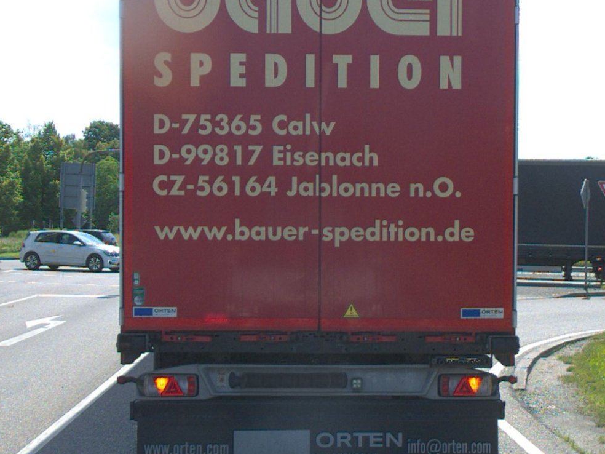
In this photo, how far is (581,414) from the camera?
365 inches

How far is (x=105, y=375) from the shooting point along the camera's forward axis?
35.9ft

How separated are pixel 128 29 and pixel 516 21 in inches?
95.4

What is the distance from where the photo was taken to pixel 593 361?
12.8 m

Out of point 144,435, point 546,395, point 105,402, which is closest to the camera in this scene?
point 144,435

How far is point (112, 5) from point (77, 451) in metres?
2.95

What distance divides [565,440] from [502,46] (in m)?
3.11

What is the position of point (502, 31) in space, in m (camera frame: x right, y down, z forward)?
(1.26, -1.18, 6.27)

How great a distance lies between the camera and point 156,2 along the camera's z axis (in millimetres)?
6284

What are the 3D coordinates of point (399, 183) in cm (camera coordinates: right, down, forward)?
(63, -27, 643)

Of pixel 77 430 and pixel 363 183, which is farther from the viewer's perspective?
pixel 77 430

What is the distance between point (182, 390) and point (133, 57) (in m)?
2.05

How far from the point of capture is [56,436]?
766 centimetres

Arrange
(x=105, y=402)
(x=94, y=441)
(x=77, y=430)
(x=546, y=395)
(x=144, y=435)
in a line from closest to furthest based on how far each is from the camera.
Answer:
(x=144, y=435)
(x=94, y=441)
(x=77, y=430)
(x=105, y=402)
(x=546, y=395)

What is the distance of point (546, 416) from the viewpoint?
911 centimetres

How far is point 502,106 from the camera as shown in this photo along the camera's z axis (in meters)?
6.32

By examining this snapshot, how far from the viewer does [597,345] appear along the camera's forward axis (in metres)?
14.9

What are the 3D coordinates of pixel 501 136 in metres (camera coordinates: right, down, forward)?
(1.27, -0.55, 6.31)

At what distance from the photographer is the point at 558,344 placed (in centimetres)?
1442

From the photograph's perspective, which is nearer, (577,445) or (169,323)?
(169,323)

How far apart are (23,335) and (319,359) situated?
708 centimetres

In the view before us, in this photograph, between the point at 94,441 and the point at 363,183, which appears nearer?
the point at 363,183

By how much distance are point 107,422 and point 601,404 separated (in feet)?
15.4
